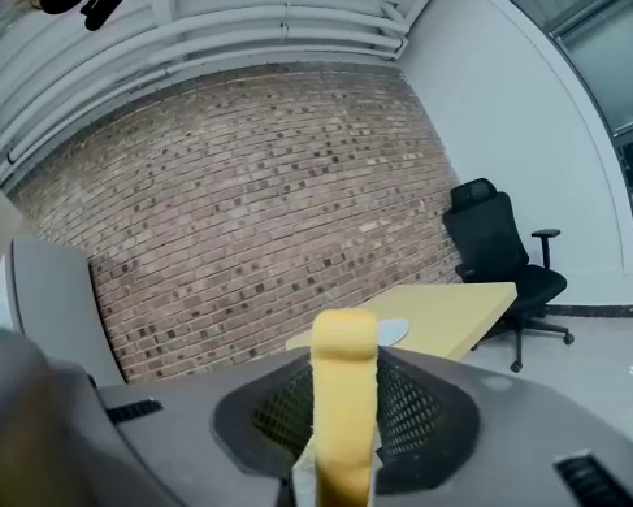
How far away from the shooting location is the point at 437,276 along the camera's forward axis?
1245 millimetres

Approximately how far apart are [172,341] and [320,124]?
5.371 ft

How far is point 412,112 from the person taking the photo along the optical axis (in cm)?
141.7

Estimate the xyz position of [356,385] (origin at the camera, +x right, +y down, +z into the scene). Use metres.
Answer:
(0.019, 0.070, 0.090)

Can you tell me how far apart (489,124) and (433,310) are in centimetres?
152.5

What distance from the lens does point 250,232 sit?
108.1cm

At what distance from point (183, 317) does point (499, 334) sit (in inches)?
83.85

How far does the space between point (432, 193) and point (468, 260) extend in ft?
1.955

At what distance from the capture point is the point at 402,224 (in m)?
1.243

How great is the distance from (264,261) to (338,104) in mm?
1280

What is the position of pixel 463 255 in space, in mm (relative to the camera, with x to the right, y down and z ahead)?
(1084, 13, 1212)

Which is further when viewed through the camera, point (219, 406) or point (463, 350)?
point (463, 350)

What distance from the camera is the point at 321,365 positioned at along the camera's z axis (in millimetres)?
97

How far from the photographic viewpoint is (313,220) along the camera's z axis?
3.762 ft

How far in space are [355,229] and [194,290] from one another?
98.4 centimetres

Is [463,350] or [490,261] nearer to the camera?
[463,350]

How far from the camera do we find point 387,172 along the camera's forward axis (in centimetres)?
127.9

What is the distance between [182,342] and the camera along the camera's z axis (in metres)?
0.954

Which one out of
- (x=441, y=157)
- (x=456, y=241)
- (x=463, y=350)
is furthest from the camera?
(x=441, y=157)

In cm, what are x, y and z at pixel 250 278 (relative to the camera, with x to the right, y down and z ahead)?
(-35.9, 13.5, 105.1)

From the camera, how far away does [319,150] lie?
121.3cm

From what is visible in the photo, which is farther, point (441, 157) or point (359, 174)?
point (441, 157)

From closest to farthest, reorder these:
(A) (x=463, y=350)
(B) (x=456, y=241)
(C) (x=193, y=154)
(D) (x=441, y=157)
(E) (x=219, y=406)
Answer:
(E) (x=219, y=406), (A) (x=463, y=350), (C) (x=193, y=154), (B) (x=456, y=241), (D) (x=441, y=157)
